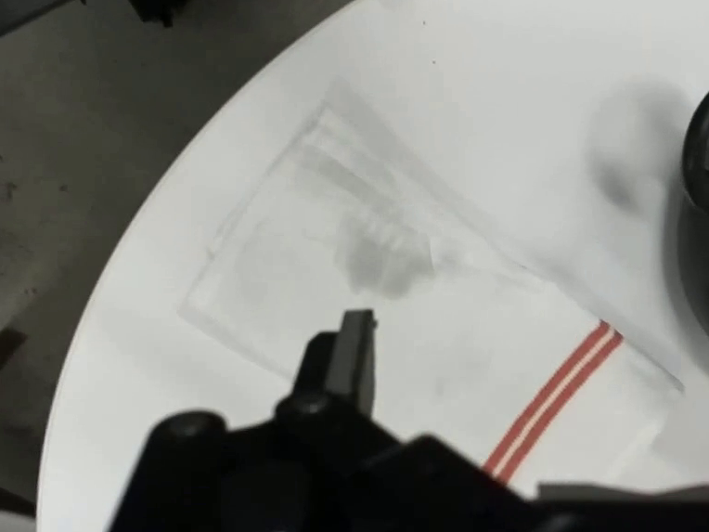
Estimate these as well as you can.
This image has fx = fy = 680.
- How much farther away does point (252, 10) sit than point (434, 356), in cm? Number only.
= 66.4
- Is point (141, 265) in excess of 23 cm from the lens? Return a boolean.
= True
- Give me the range from the camera to the towel @ (457, 332). In cm, please. Number only.
= 45.1
- If you stretched a string from point (448, 146) straight to the towel @ (457, 332), how long would it be, in cm? Number only.
= 12.4
- Estimate the true distance between point (280, 300) and point (252, 10). In cm, please. Number only.
= 82.1
